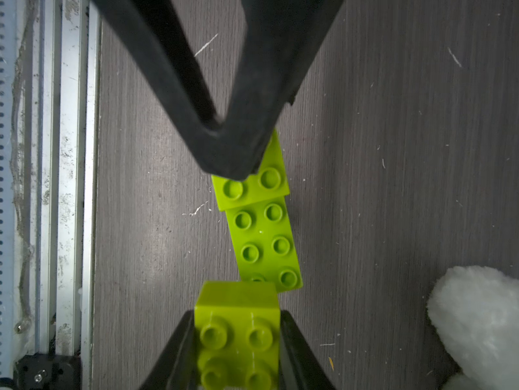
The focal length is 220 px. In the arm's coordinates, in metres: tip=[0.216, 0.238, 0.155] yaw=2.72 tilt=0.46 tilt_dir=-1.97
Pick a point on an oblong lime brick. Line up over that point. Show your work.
Oblong lime brick: pixel (264, 242)
Where the gripper would land: (242, 321)
Gap right in the image: about 0.010 m
Gap up in the image: about 0.029 m
Image right, in the arm's axes = (cos(yaw), sin(yaw)) = (cos(2.72), sin(2.72)) = (-0.912, 0.409)
Image up, in the arm's axes = (-sin(yaw), cos(yaw)) = (-0.409, -0.912)
Move = gap right * image right + gap up * image up = 0.010 * (-0.912, 0.409) + 0.029 * (-0.409, -0.912) = (-0.021, -0.022) m
New position = tip + move = (0.216, 0.238) + (-0.021, -0.022) = (0.195, 0.216) m
Length of the move = sqrt((-0.021)^2 + (-0.022)^2) = 0.030 m
Already lined up (within 0.02 m)? 0.030 >= 0.02, so no
